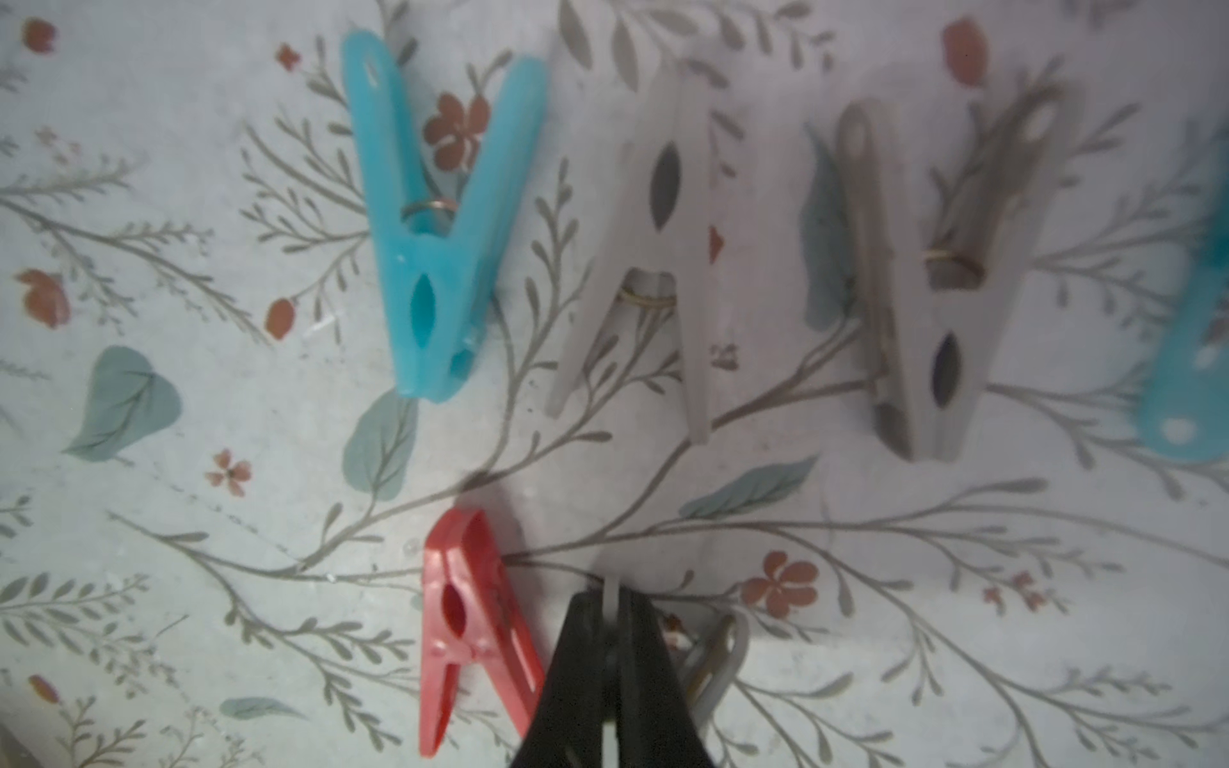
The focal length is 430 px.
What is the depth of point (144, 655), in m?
0.112
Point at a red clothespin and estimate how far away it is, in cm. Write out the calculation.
Pixel: (475, 628)
Opposite edges: (423, 631), (529, 634)
Span in the image = √((529 − 423)² + (634 − 631)²) = 106 px
Real span ≈ 2.3 cm
Depth = focal length × real span / span in the image = 430 × 2.3 / 106 = 9.3 cm
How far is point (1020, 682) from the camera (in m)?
0.095
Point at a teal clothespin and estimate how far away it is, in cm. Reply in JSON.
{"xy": [437, 270], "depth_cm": 7.2}
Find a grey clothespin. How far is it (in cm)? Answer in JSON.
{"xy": [936, 297], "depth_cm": 6.7}
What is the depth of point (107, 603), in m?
0.109
